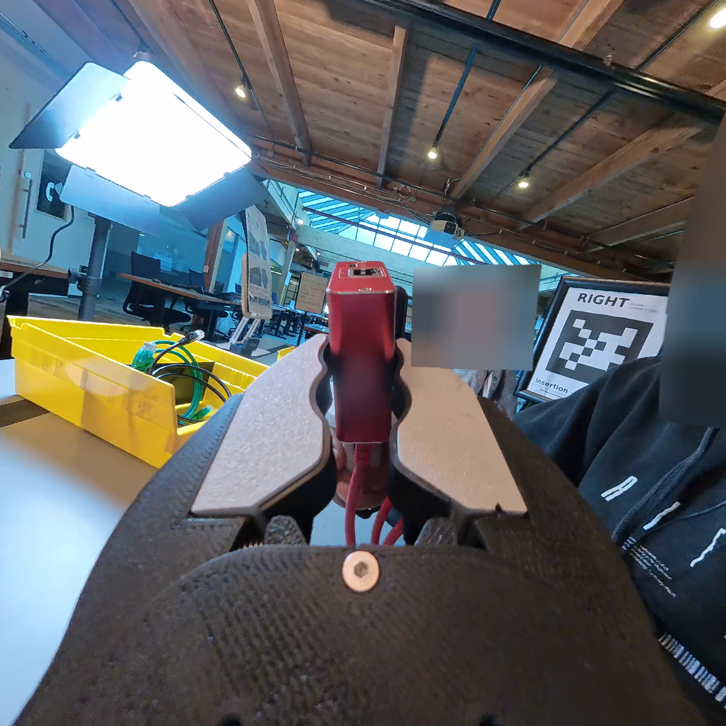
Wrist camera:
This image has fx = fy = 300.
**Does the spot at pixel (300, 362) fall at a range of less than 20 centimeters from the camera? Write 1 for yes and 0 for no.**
1

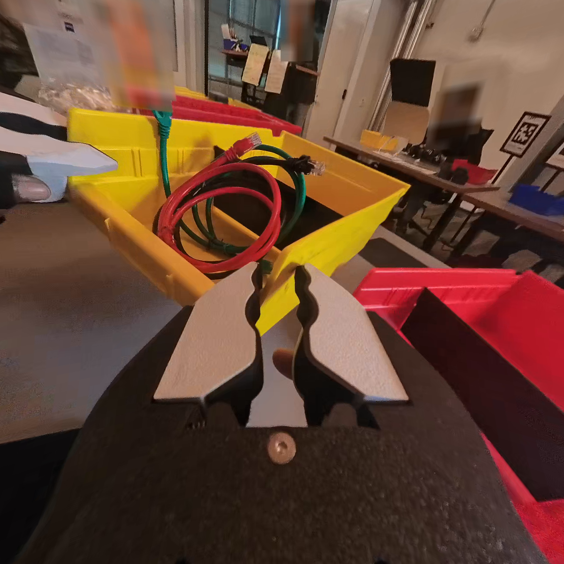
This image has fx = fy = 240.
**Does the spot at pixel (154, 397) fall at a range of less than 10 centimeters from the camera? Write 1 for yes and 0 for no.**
1

